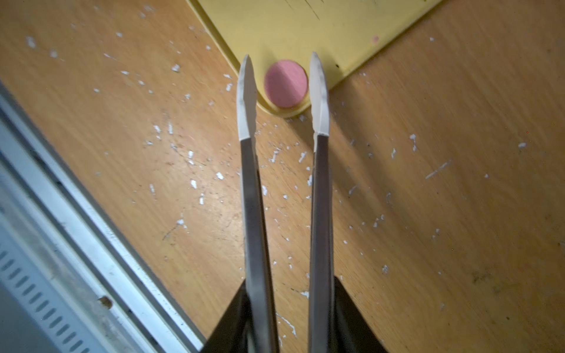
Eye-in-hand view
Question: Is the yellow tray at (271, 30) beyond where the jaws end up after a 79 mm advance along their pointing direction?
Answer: Yes

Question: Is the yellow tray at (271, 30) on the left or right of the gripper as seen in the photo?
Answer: Left

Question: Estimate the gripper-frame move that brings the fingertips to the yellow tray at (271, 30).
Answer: 1 in left / 5 in up / 7 in forward

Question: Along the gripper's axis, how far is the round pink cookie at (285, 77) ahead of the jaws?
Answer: About 6 in

